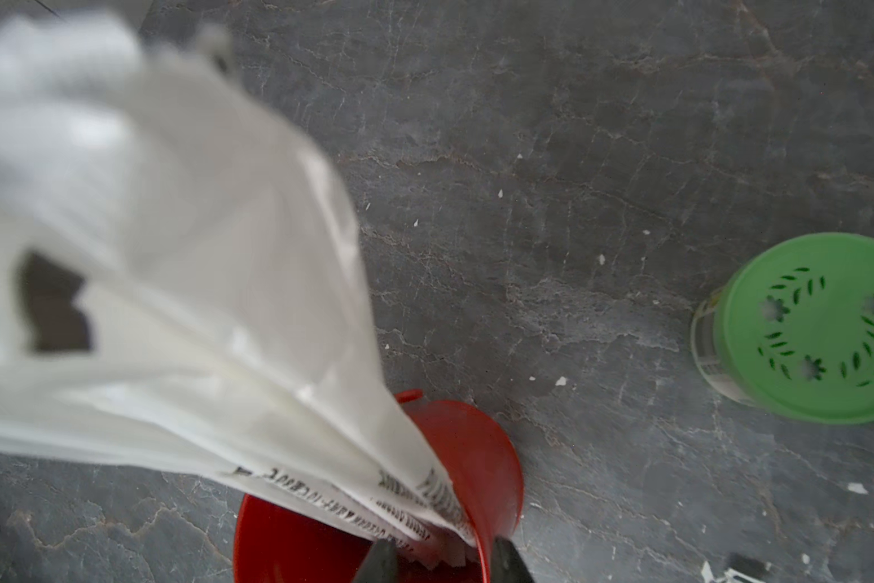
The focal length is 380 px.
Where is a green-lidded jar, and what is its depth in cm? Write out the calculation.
Position in the image: (822, 337)
Edges: (803, 419), (841, 233)
Span in pixels = sqrt((841 - 803)^2 + (419 - 233)^2) = 190 px
Physical span: about 6.7 cm
Distance = focal length * physical span / span in pixels = 380 * 6.7 / 190 = 13.4 cm
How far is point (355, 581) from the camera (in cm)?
7.7
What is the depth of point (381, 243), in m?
0.257
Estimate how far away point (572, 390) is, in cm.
21.4
